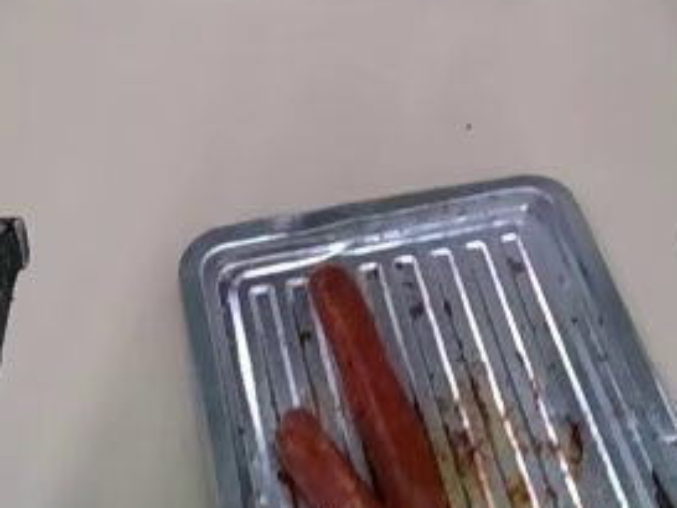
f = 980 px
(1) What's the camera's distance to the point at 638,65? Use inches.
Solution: Looks like 15.0 inches.
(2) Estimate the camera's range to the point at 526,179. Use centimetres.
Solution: Its depth is about 34.7 centimetres.
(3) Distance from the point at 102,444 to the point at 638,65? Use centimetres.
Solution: Just about 24.4 centimetres.
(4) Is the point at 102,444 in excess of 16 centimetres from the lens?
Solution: yes
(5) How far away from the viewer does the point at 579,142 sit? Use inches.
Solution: Around 14.3 inches.
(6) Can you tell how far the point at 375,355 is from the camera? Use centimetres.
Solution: Its depth is about 30.3 centimetres.
